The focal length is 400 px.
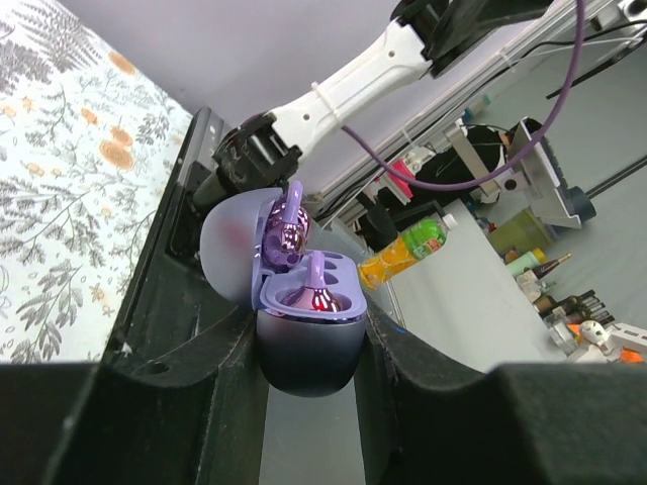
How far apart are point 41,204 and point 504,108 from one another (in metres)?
3.548

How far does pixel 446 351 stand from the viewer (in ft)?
7.724

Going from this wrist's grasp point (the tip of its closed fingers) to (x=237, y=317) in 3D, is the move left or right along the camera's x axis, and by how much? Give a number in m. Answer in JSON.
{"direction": "left", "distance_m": 0.020}

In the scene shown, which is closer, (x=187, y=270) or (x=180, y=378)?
(x=180, y=378)

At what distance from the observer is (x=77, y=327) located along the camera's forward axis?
29.5cm

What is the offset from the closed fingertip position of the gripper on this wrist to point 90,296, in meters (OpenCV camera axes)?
(-0.181, 0.023, 0.169)

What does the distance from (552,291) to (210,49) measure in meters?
2.365

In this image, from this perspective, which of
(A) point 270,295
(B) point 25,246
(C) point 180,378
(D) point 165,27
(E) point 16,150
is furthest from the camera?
(D) point 165,27

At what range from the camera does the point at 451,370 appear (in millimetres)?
72

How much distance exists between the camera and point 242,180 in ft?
1.423

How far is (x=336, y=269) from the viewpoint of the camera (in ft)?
0.382

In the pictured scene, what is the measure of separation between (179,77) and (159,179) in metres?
0.277

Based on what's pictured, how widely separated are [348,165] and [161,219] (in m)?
0.458

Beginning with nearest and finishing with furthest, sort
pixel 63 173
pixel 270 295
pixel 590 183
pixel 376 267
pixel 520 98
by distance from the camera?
pixel 270 295
pixel 63 173
pixel 376 267
pixel 590 183
pixel 520 98

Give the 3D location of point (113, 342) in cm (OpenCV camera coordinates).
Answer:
(-16.1, 7.6, 31.3)

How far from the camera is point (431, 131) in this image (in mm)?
735

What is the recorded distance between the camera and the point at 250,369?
3.97 inches

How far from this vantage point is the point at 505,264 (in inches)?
99.58

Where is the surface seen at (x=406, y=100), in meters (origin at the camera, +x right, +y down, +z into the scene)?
(0.169, -0.269, 0.729)

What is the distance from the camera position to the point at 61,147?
0.388 metres

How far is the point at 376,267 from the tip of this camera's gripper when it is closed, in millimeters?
662

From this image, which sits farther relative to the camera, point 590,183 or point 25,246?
point 590,183

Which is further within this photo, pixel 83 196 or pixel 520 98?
pixel 520 98

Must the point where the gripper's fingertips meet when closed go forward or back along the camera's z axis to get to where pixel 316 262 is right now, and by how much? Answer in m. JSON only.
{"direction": "back", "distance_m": 0.045}

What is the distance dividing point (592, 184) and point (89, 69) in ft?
9.096

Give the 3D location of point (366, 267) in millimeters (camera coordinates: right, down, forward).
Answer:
(104, 43, 811)

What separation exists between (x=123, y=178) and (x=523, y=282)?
2.453 metres
